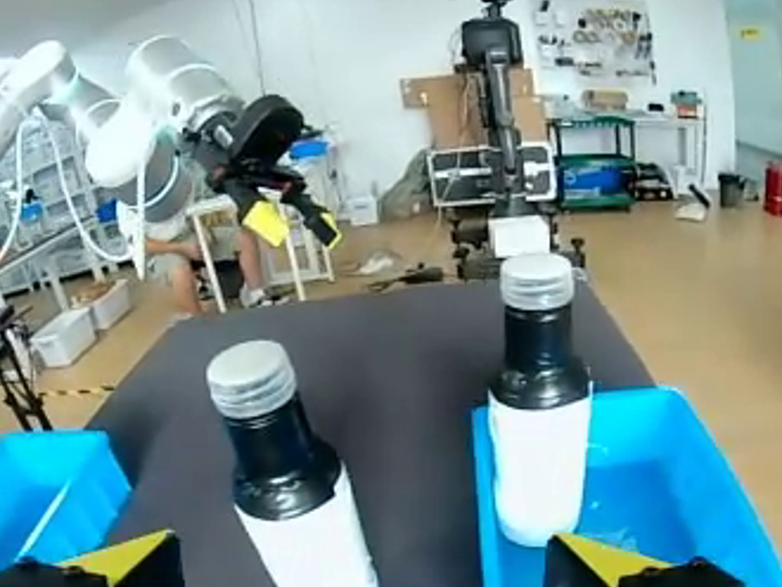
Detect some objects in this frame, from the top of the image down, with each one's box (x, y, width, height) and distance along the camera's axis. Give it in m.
1. blue plastic bin: [562, 166, 61, 26]; 3.573 m
2. black trash can: [718, 173, 26, 35]; 3.193 m
3. black and white bottle: [488, 253, 104, 294]; 0.271 m
4. white plastic bin: [90, 279, 43, 52]; 3.186 m
5. white plastic bin: [31, 308, 66, 59]; 2.741 m

